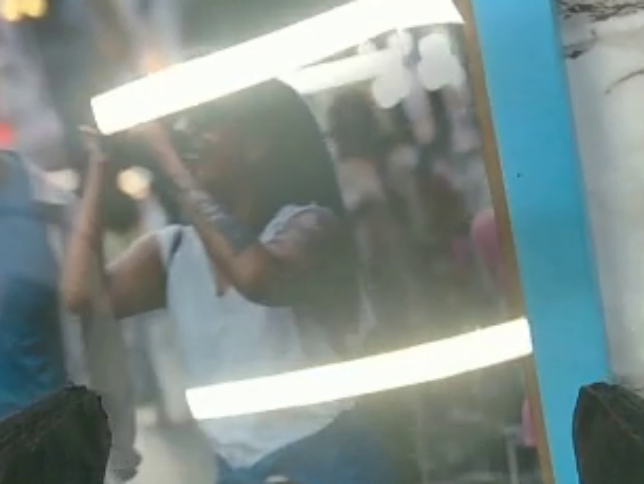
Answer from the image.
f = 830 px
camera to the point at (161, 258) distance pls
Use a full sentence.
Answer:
The camera sees the point at (161, 258) at a depth of 27.7 cm.
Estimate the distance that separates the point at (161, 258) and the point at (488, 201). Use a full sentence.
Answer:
In the real scene, the point at (161, 258) and the point at (488, 201) are separated by 11.0 cm, point to point.
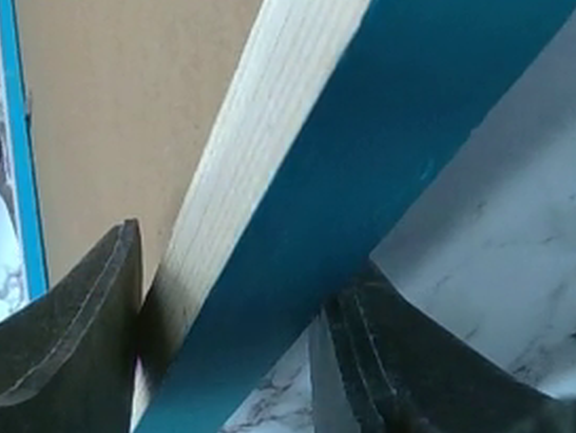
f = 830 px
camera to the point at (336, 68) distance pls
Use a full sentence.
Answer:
The camera sees the point at (336, 68) at a depth of 8.3 cm.
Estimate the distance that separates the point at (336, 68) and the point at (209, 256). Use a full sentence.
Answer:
In the real scene, the point at (336, 68) and the point at (209, 256) are separated by 4.1 cm, point to point.
